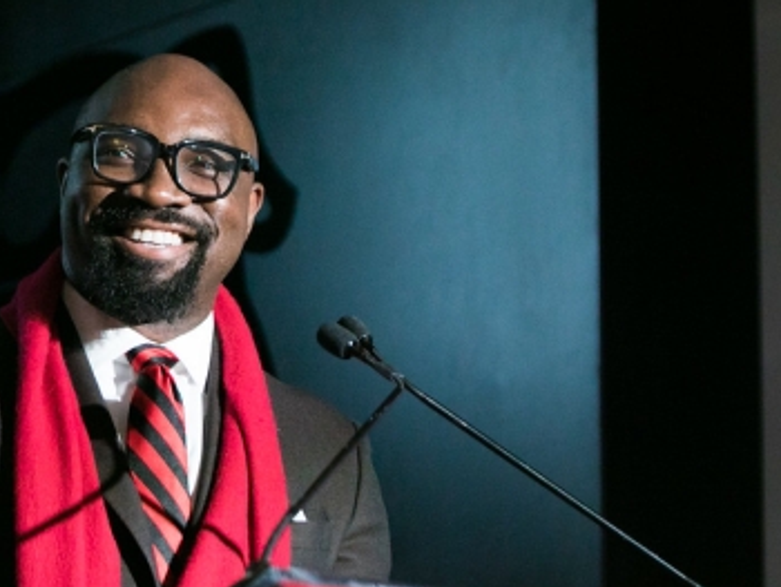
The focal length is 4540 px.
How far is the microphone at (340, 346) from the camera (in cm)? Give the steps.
Edge pixels: (334, 321), (263, 571)
Actual span across the view ≈ 19.2 cm
Span in pixels = √((334 - 263)² + (571 - 321)²) = 260 px
Distance = focal length × actual span / span in pixels = 4540 × 19.2 / 260 = 335.3 cm
